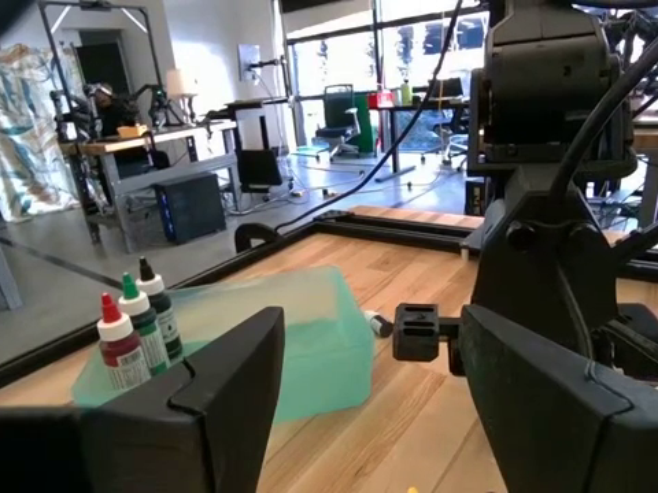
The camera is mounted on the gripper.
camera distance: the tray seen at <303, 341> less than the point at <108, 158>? yes
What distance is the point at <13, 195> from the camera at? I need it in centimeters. Looks like 418.4 centimeters.
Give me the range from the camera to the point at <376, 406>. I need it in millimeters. Depth: 398 millimeters.
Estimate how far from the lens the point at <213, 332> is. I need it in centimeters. Its depth is about 54.8 centimeters.
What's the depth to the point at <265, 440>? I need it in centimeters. Depth: 9.0 centimeters.
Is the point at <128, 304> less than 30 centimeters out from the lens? no
